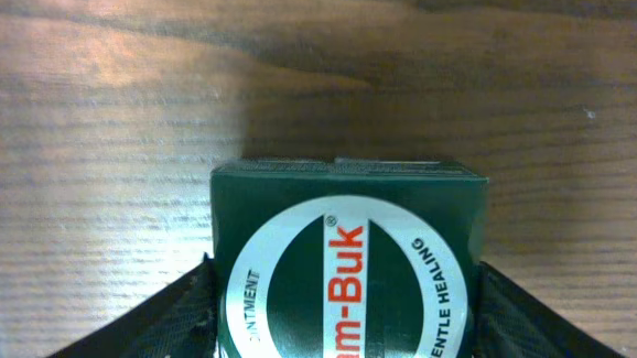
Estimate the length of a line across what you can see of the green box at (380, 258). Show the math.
True size: about 5.8 cm
Edges: (216, 258), (478, 258)
Size in pixels = 478 - 216 = 262 px
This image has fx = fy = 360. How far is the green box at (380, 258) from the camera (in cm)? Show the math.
Depth = focal length * true size / size in pixels = 360 * 5.8 / 262 = 8.0 cm
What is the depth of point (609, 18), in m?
0.096
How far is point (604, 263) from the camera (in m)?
0.108
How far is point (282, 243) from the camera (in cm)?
7.8
